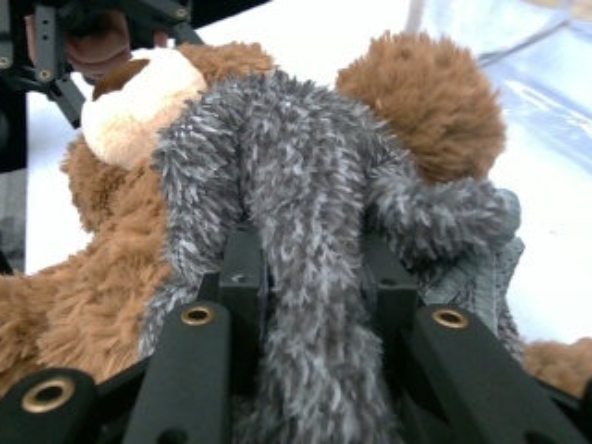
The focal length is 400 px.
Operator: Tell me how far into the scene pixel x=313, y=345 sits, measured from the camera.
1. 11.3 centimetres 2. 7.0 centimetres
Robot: 2
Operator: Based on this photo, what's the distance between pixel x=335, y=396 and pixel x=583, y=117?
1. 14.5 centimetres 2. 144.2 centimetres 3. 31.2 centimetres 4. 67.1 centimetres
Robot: 3
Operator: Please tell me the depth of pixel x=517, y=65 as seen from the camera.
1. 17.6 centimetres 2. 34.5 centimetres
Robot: 2
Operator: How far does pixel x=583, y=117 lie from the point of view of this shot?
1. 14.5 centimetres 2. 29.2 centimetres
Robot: 2
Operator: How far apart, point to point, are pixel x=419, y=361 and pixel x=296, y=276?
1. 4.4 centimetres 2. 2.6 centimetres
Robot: 2
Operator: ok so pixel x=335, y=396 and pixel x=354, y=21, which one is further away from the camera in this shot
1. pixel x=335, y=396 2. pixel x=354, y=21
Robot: 2
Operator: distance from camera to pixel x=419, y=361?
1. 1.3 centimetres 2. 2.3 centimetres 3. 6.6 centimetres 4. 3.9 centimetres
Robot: 3
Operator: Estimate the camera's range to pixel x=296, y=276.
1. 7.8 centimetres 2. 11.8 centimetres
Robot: 1
